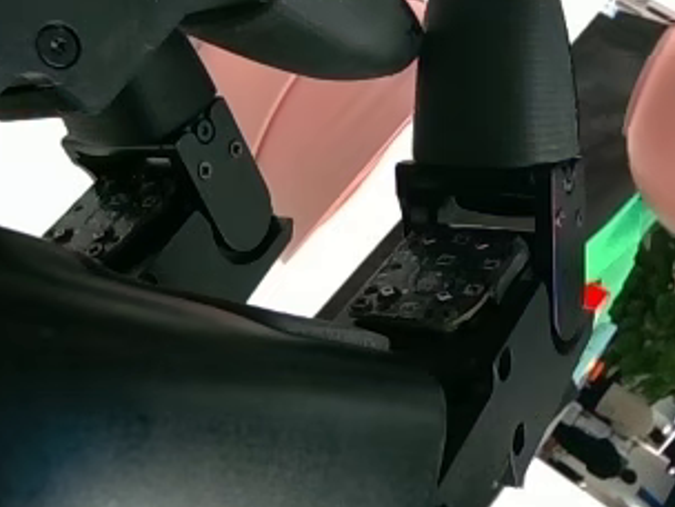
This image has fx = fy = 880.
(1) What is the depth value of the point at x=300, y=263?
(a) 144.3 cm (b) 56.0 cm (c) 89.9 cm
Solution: b
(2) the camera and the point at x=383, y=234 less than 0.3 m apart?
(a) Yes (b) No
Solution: b
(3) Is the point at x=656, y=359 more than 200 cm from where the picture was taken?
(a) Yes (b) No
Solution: a
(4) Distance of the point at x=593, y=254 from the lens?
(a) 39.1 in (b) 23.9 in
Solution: a
